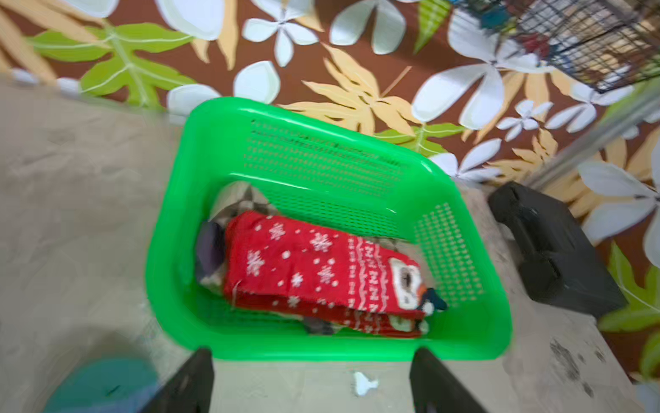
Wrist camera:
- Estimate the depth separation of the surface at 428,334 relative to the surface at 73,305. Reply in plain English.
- Approximately 4.9 inches.
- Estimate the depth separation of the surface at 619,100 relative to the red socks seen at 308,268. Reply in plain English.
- Approximately 11.7 inches.
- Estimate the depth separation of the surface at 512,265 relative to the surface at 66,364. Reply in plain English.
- Approximately 13.7 inches.
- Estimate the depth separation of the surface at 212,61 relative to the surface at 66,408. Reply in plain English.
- Approximately 7.1 inches.
